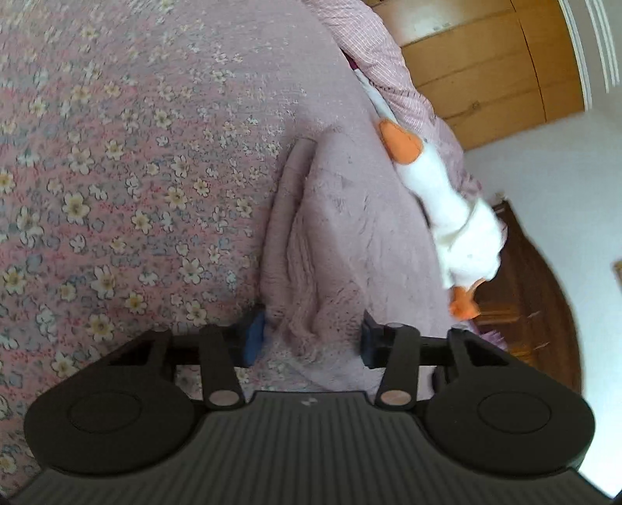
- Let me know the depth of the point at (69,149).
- Around 8.3 centimeters.
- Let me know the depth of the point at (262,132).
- Around 21.3 centimeters.
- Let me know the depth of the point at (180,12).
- Around 15.5 centimeters.
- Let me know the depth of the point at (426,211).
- Around 87.9 centimeters.
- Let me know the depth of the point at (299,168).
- Around 21.8 centimeters.
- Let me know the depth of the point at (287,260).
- Around 16.7 centimeters.
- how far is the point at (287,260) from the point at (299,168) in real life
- Around 8.4 centimeters.
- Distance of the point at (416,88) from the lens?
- Around 228.4 centimeters.
